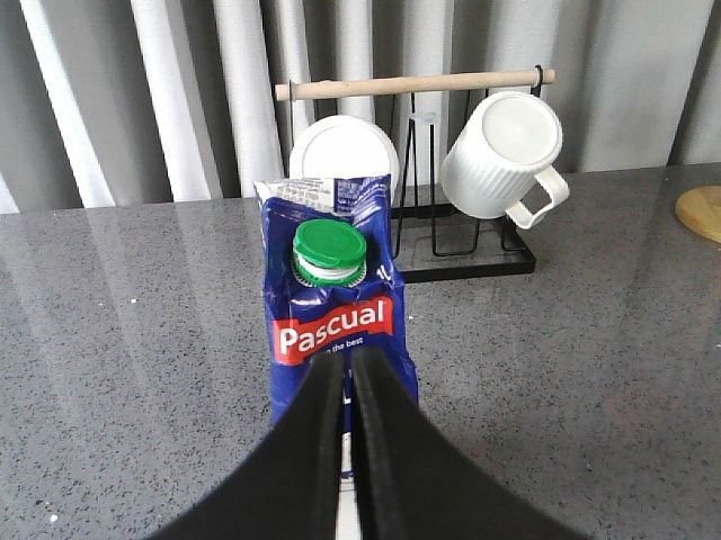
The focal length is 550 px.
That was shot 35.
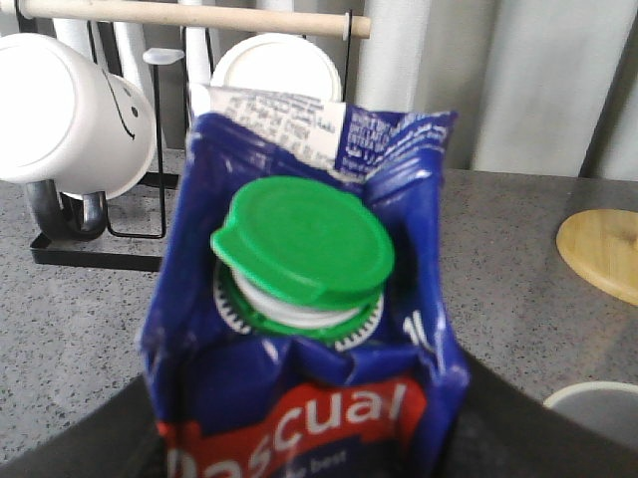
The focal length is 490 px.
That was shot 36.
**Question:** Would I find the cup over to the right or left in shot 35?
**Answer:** right

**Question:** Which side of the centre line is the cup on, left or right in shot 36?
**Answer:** left

